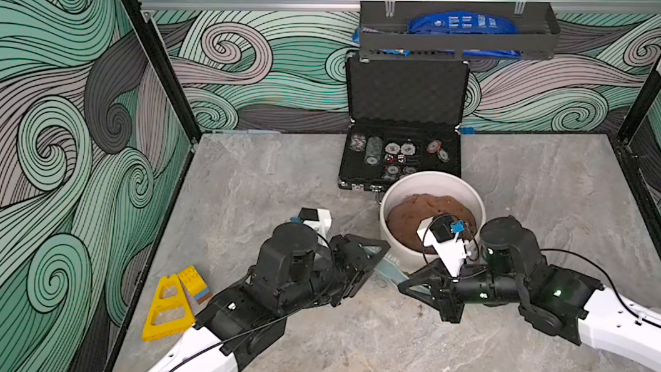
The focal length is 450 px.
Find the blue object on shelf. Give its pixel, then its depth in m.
(424, 25), 0.947 m
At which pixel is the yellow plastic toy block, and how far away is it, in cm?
(174, 292), 93.2 cm
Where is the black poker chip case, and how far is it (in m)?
(419, 104), 1.152 m
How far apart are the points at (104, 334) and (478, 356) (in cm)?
72.9
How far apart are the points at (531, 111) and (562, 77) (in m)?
0.123
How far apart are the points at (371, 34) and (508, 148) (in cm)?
49.7
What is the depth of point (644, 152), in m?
1.203
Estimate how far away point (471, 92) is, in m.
1.186
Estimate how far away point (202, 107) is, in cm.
120.7
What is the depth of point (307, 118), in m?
1.228
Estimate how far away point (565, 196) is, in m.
1.109
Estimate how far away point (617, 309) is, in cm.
53.1
